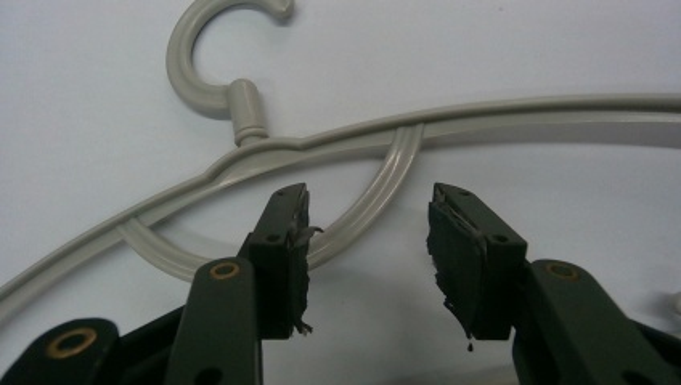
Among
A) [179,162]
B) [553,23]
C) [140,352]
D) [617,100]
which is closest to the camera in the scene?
[140,352]

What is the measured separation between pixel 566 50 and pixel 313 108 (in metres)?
0.095

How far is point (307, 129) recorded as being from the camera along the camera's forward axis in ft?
0.460

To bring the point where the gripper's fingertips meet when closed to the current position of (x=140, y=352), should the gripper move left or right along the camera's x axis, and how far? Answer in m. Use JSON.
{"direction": "left", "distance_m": 0.044}

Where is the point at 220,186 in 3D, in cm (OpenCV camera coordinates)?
(-4.6, -0.2, 13.6)

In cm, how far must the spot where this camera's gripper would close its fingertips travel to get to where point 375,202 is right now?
1.1

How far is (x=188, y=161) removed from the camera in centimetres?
14.9

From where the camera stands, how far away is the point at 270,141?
130 mm

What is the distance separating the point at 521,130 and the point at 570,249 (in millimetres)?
43

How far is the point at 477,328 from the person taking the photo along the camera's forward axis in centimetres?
7.3

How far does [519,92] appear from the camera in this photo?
0.413ft

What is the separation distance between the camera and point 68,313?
14.6 cm

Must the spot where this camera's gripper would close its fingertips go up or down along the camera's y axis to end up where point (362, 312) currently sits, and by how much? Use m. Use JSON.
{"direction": "down", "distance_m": 0.035}

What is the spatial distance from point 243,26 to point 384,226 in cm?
11.0

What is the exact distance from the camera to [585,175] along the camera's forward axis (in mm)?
116

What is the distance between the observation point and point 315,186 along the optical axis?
0.441 ft

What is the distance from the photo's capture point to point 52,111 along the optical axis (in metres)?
0.171

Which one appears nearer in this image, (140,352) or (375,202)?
(140,352)

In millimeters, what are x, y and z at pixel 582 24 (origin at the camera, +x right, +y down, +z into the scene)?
(88, -61, 126)

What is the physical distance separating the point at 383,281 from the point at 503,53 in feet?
0.314

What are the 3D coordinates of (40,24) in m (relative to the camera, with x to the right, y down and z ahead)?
(-0.159, -0.089, 0.184)

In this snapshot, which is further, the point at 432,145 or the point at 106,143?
the point at 106,143

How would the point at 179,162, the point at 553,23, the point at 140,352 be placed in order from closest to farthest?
the point at 140,352, the point at 553,23, the point at 179,162

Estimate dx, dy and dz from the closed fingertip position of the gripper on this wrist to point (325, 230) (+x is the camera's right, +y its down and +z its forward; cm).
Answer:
(-1.4, 0.7, 1.3)

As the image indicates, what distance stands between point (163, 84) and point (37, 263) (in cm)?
9.3

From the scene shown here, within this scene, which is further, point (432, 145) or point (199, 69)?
point (199, 69)

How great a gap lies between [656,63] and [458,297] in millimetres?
112
